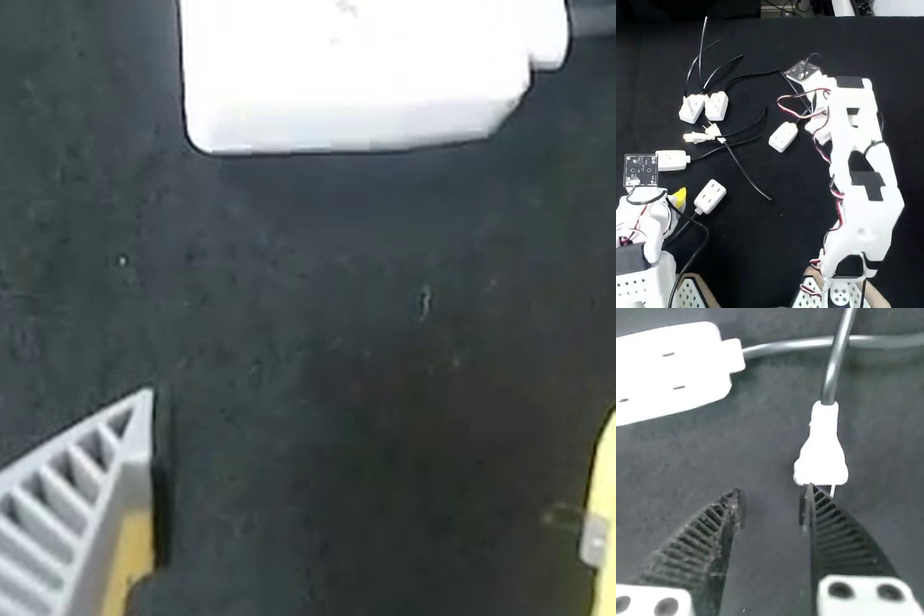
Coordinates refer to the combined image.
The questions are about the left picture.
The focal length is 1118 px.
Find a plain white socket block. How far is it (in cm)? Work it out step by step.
Location: (348, 36)
Endpoints: (182, 38), (571, 29)
Size in the image = sqrt((571 - 182)**2 + (38 - 29)**2) = 389 px
Physical size ~ 5.7 cm
Distance from the camera = focal length * physical size / size in the image = 1118 * 5.7 / 389 = 16.4 cm
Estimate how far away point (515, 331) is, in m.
0.164
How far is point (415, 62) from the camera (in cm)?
15.7
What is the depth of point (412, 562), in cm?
15.7
